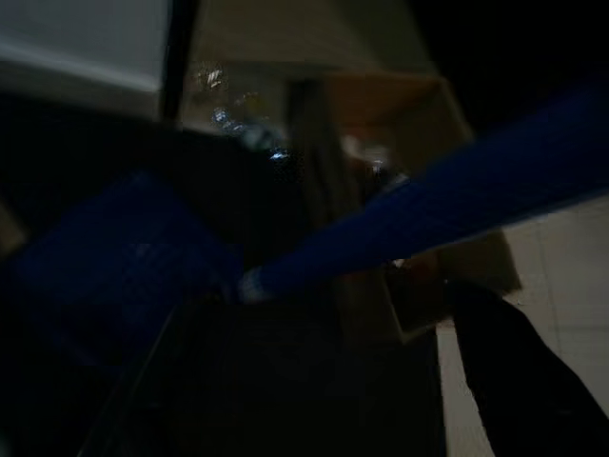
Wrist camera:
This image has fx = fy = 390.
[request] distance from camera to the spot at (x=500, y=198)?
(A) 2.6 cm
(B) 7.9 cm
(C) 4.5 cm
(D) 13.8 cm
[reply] B
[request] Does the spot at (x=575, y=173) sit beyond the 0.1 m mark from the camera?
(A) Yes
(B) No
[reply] B
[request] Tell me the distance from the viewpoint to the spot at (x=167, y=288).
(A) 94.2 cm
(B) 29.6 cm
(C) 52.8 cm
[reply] C
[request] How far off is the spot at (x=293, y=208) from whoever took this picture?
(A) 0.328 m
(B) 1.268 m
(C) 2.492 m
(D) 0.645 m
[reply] D
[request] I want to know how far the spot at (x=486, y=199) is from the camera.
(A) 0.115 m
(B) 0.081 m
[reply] B
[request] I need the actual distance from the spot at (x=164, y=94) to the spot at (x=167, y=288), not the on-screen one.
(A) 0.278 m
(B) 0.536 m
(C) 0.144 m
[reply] A
